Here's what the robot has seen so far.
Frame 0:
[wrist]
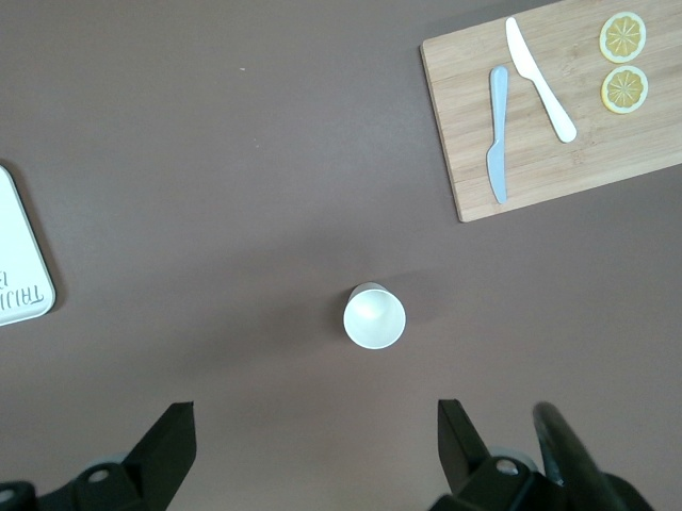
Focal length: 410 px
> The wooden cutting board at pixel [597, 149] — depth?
approx. 0.545 m
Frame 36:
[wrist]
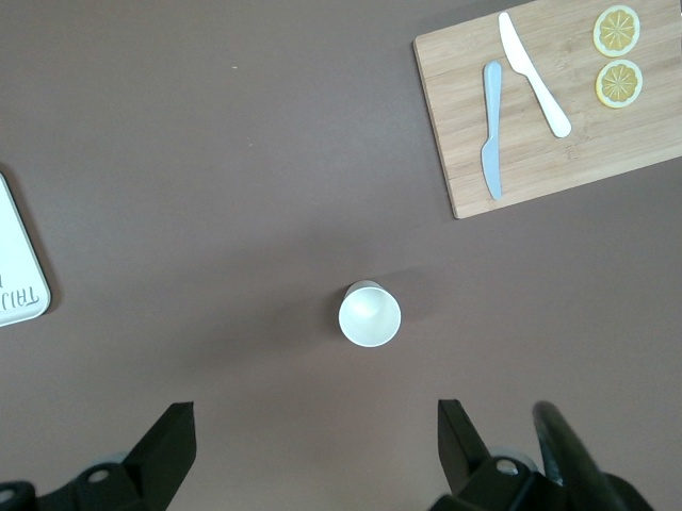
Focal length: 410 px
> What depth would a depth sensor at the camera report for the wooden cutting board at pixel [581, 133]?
approx. 0.540 m
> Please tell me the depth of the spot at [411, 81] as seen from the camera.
approx. 0.537 m
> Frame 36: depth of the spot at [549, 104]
approx. 0.533 m
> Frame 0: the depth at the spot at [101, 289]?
approx. 0.579 m
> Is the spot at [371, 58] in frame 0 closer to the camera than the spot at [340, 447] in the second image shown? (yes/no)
yes
